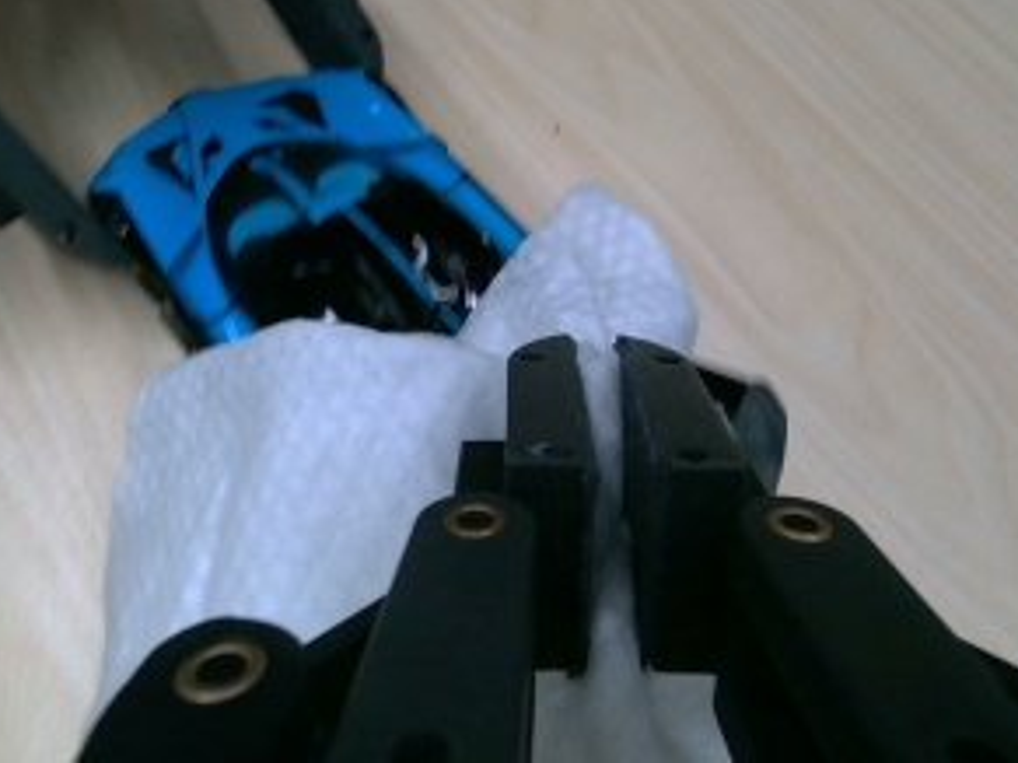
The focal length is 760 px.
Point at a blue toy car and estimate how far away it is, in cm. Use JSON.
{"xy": [292, 208], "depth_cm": 14.7}
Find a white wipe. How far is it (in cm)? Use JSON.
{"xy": [302, 428], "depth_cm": 9.1}
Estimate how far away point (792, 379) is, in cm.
16.6
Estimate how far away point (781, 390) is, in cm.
16.5
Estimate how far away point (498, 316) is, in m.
0.103
